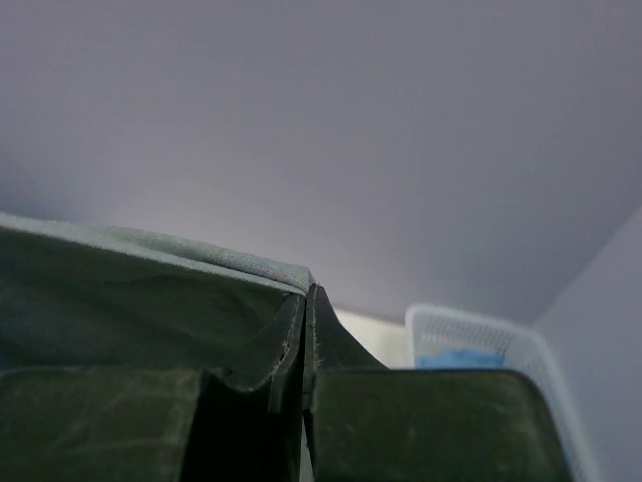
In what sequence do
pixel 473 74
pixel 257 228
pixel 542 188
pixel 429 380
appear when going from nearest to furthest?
pixel 429 380, pixel 473 74, pixel 542 188, pixel 257 228

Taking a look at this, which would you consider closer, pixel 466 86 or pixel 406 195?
pixel 466 86

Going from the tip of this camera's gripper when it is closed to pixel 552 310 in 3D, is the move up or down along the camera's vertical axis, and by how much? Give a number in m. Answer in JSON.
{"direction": "down", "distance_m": 0.097}

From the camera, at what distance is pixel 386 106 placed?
53.4 centimetres

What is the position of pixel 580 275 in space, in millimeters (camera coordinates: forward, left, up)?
(636, -417, -51)

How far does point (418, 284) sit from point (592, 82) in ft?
1.334

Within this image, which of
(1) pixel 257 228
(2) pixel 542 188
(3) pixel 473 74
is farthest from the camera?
(1) pixel 257 228

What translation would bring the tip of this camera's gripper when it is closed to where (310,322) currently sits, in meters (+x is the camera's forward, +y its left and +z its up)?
(-0.044, -0.002, -0.002)

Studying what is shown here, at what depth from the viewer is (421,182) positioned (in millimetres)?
601

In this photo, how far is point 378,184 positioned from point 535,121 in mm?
226

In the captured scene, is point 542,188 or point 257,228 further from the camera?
point 257,228

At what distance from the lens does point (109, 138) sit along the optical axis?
622mm

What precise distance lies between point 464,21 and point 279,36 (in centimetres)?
22.2

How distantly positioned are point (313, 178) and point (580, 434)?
0.535 metres

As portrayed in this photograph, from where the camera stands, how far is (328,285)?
773 millimetres

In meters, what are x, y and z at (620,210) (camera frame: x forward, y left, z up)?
(0.579, -0.439, 0.049)

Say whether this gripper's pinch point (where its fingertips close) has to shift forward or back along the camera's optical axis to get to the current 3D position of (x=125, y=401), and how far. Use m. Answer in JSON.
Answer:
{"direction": "back", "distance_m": 0.117}

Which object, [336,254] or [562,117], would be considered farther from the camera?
[336,254]

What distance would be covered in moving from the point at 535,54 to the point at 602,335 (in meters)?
0.397

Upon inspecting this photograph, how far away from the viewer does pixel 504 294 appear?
72.7 cm

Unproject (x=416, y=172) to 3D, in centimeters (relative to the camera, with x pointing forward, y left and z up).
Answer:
(59.1, -14.0, 10.7)

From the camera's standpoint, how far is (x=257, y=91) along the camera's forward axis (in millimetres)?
544

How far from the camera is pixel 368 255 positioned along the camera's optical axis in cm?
70.9

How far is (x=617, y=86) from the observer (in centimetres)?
47.3

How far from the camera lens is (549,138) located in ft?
1.721

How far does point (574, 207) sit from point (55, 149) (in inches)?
32.55

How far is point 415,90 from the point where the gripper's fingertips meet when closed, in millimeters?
444
